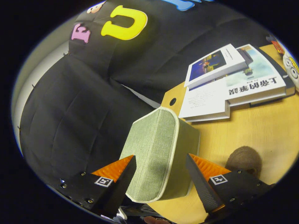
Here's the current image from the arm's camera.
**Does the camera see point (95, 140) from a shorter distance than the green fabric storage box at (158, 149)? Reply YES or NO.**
NO

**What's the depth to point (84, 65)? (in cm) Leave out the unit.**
80.7

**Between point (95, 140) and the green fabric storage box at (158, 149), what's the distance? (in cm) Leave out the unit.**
73.2

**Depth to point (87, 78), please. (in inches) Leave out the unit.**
31.8

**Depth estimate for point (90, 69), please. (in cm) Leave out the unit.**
84.0

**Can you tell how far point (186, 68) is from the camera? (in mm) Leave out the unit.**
538

